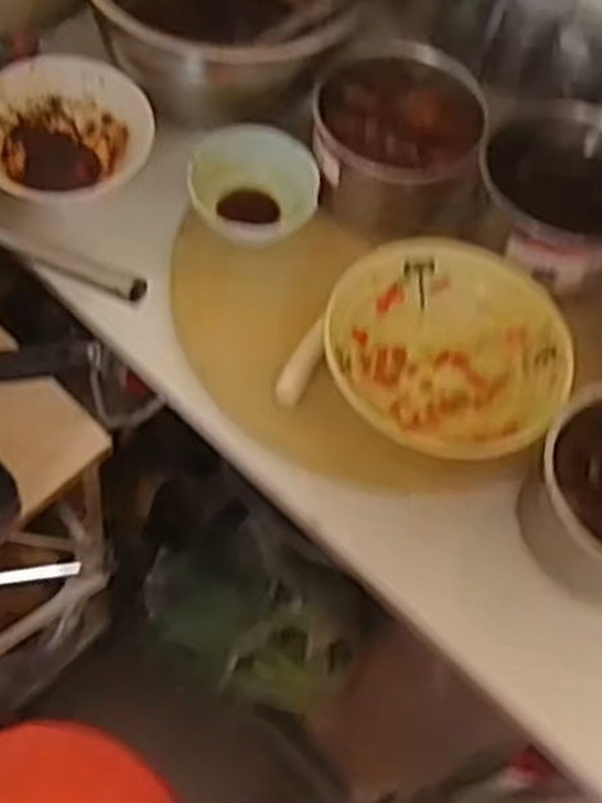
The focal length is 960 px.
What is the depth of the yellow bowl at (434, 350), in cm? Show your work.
Endpoints: (322, 347), (574, 347)
Real size ~ 20.9 cm
Size in the image = 574 - 322 = 252 px
Distance from the camera = focal length * real size / size in the image = 960 * 20.9 / 252 = 79.6 cm
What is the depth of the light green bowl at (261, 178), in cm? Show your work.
Endpoints: (186, 184), (319, 184)
Real size ~ 12.3 cm
Size in the image = 319 - 186 = 133 px
Distance from the camera = focal length * real size / size in the image = 960 * 12.3 / 133 = 88.8 cm
